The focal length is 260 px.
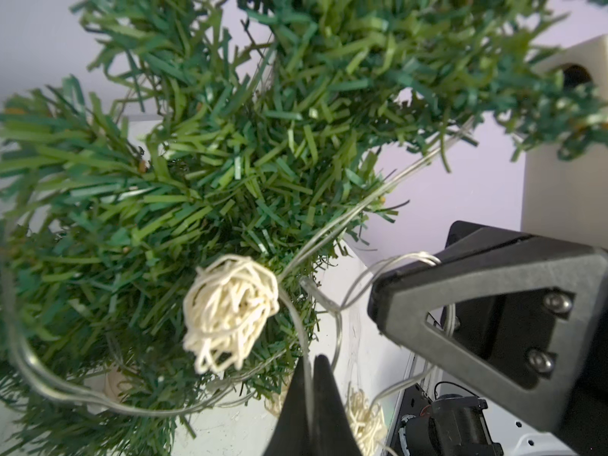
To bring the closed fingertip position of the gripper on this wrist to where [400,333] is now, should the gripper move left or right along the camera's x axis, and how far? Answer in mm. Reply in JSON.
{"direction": "right", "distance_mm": 30}

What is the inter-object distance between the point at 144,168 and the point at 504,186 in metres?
0.614

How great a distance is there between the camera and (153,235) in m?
0.089

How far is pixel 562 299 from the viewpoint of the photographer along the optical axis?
3.67 inches

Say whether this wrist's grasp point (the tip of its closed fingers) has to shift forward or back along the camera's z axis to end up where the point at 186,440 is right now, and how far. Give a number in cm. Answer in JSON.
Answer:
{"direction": "back", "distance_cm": 2.7}

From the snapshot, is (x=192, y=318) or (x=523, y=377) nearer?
(x=192, y=318)

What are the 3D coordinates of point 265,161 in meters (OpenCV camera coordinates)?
(-0.013, -0.022, 0.089)

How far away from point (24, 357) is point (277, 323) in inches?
3.29

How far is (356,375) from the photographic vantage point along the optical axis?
0.458m

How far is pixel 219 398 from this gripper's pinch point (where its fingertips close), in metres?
0.050

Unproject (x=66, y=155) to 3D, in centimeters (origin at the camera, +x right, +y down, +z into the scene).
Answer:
(-6.4, -1.8, 7.2)

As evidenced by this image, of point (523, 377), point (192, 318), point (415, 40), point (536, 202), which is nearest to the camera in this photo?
point (415, 40)

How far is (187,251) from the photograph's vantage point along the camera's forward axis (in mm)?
100

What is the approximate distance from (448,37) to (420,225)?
60.9 cm

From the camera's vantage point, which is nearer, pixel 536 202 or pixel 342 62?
pixel 342 62

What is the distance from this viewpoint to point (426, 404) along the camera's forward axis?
8.2 cm

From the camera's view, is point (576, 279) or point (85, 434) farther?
point (85, 434)

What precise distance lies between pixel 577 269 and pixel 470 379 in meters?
0.056

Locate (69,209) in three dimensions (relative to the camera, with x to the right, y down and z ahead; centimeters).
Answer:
(-6.7, -0.5, 7.7)

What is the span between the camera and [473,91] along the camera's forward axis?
0.058 m

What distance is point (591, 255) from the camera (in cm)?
9.1

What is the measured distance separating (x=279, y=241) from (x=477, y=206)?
0.574 metres

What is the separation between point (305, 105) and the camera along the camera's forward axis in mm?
73

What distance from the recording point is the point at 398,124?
79 millimetres

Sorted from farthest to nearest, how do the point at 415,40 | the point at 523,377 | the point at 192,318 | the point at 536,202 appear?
the point at 536,202
the point at 523,377
the point at 192,318
the point at 415,40

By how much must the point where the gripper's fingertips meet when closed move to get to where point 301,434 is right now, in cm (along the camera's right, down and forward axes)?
(-0.6, -0.6, -3.8)
